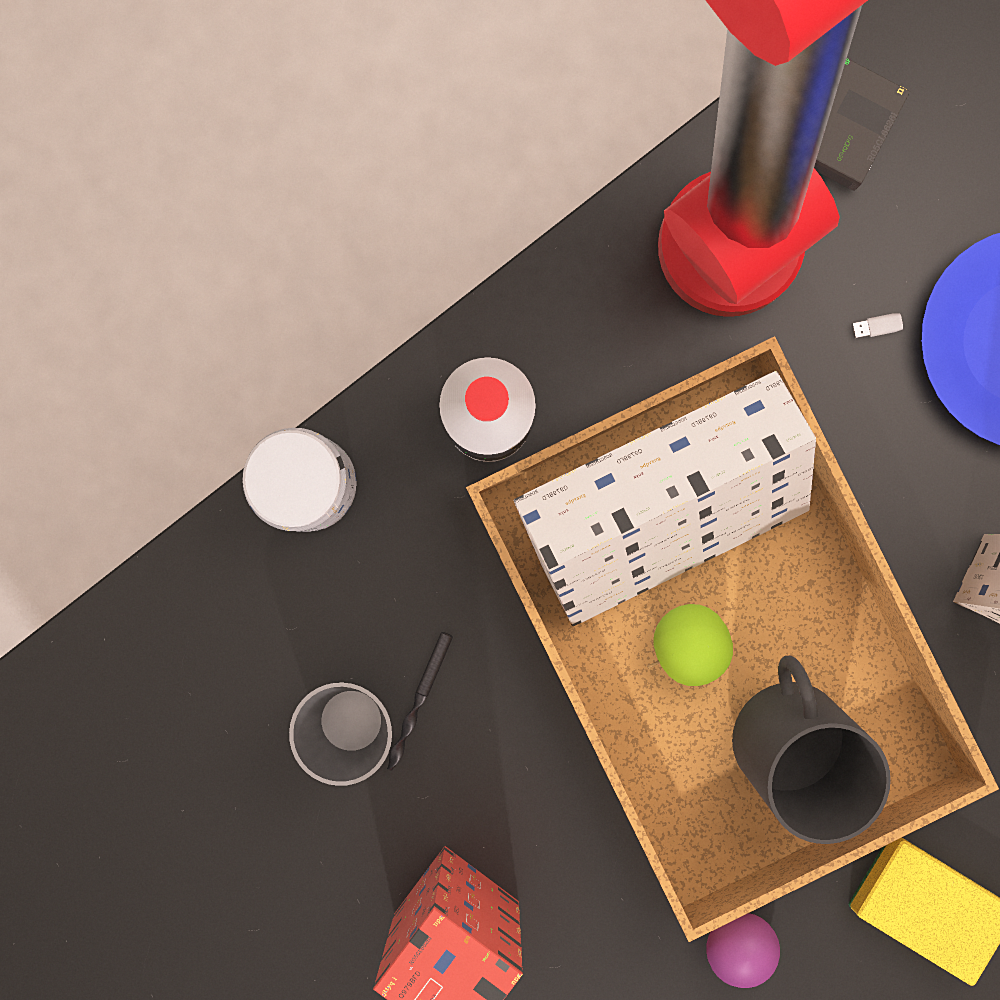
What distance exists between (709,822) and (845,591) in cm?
21.4

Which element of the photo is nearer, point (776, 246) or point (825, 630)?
point (776, 246)

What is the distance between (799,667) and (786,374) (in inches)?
8.72

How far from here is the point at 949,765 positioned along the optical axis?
50.47 inches

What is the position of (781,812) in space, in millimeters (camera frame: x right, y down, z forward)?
(208, 231, 1192)

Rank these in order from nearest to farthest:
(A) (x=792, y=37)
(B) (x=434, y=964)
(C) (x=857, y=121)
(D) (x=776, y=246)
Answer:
(A) (x=792, y=37)
(B) (x=434, y=964)
(D) (x=776, y=246)
(C) (x=857, y=121)

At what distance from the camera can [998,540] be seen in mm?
1244

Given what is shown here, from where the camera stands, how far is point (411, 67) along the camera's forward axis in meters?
2.244

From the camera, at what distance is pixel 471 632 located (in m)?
1.287

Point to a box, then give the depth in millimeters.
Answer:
(672, 498), 1122 millimeters

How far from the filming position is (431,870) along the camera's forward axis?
1.246 meters

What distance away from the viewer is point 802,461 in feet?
3.778

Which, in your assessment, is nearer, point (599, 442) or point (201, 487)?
point (599, 442)

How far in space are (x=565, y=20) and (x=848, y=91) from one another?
105.4 cm

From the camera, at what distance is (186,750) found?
4.216 ft

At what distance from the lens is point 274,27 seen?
224.5 cm

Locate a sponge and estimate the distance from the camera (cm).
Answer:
(930, 909), 124.6 cm

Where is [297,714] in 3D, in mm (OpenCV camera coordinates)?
(-150, 159, 1196)

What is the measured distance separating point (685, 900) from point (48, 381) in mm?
1320
